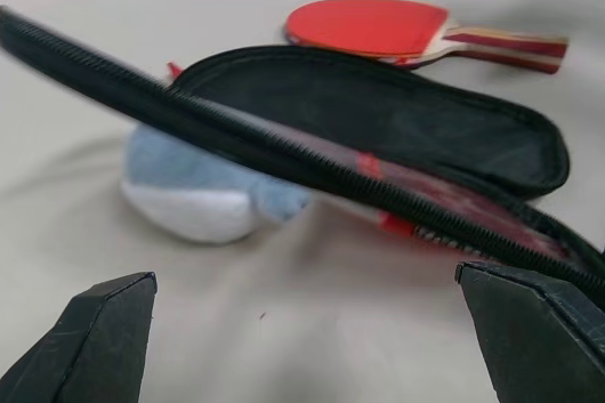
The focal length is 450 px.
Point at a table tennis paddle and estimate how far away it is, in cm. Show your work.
Location: (406, 38)
Edge pixels: (295, 11), (559, 63)
Apparent span = sqrt((559 - 295)^2 + (63 - 11)^2) = 269 px
Actual span: about 22.3 cm
Depth = focal length * actual span / apparent span = 450 * 22.3 / 269 = 37.3 cm
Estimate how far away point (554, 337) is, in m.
0.072
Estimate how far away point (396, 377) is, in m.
0.156
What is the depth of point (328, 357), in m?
0.162
